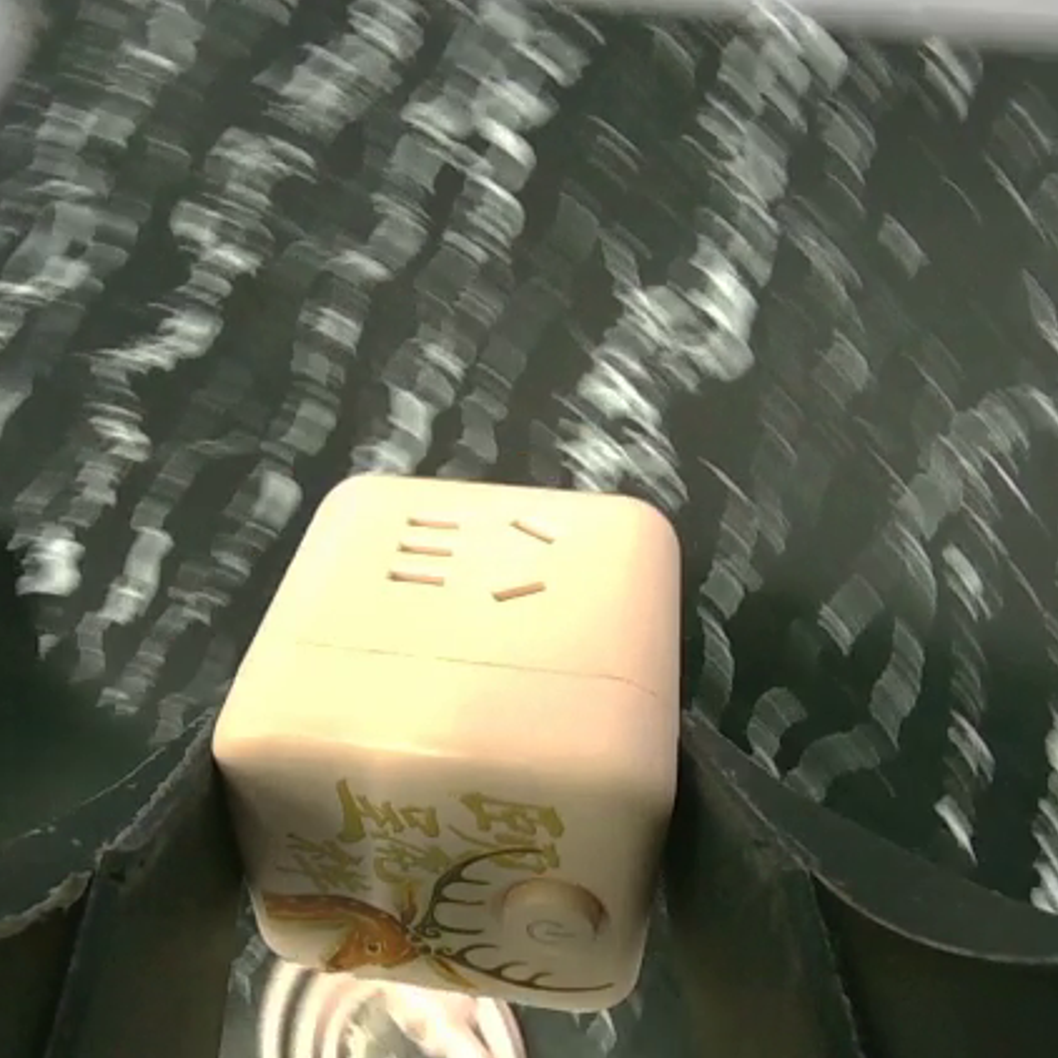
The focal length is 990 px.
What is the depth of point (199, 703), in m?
0.467
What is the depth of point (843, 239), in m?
0.460
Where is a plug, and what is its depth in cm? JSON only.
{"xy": [457, 710], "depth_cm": 11.4}
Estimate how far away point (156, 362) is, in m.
0.539
